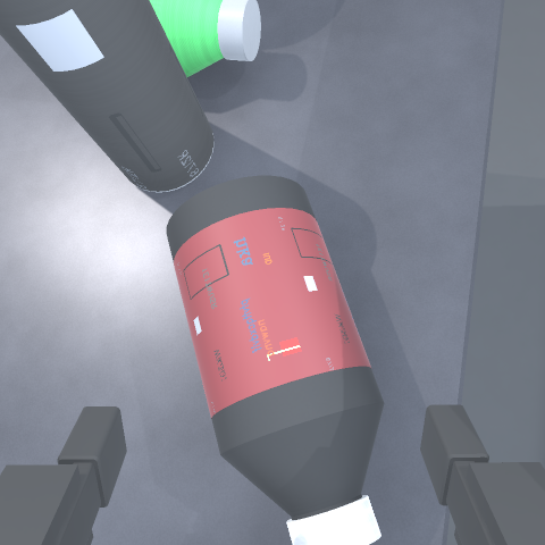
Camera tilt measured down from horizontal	68°
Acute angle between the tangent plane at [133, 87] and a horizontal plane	90°
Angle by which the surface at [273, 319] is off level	8°
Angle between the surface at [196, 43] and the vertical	19°
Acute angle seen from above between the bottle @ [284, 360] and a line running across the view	73°
